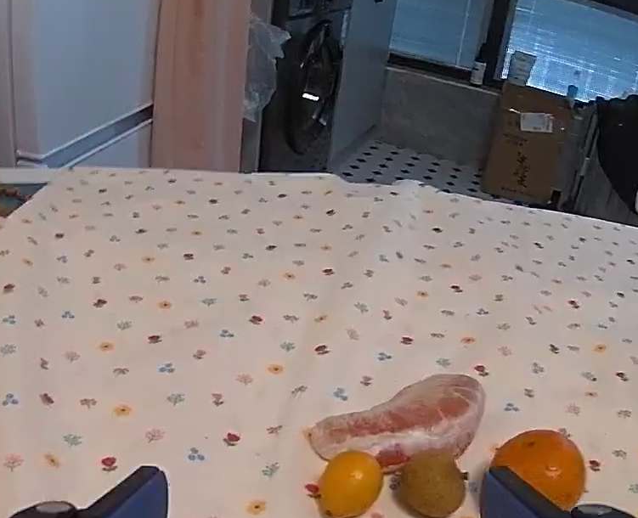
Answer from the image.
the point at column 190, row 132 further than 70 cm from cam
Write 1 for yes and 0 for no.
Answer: 1
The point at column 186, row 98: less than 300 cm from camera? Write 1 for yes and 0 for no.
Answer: 1
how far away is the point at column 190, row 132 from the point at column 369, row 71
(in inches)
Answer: I get 58.0 in.
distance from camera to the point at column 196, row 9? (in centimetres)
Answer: I'd estimate 111.6 cm.
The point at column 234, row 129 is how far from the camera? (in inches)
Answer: 52.5 in from the camera.
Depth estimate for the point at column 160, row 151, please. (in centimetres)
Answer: Estimated at 120.2 cm.
